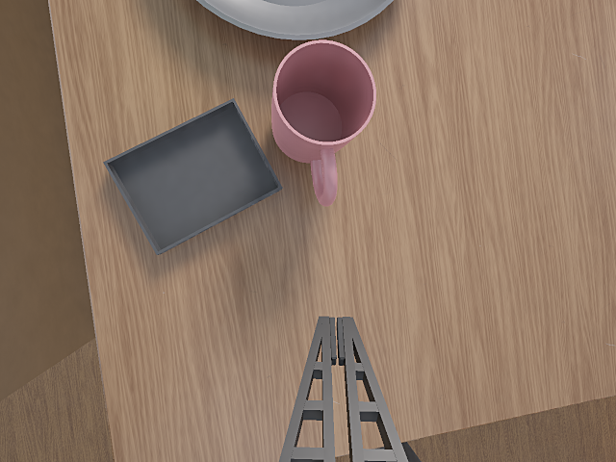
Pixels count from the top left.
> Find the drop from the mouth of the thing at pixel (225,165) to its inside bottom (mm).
12
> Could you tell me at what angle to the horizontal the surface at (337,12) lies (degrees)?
24
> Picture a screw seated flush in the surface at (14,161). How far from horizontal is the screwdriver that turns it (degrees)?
0
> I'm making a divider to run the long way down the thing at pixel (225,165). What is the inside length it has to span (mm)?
112
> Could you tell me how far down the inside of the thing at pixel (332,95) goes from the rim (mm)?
81
